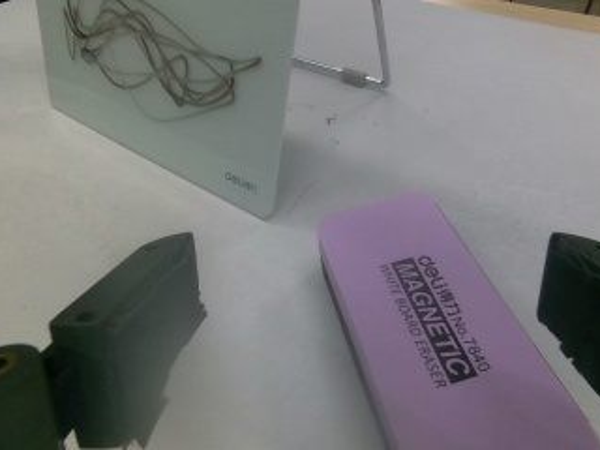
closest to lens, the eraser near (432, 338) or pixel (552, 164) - the eraser near (432, 338)
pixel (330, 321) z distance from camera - 16.2 cm
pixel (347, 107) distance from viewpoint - 27.6 cm
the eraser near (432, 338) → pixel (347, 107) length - 19.1 cm
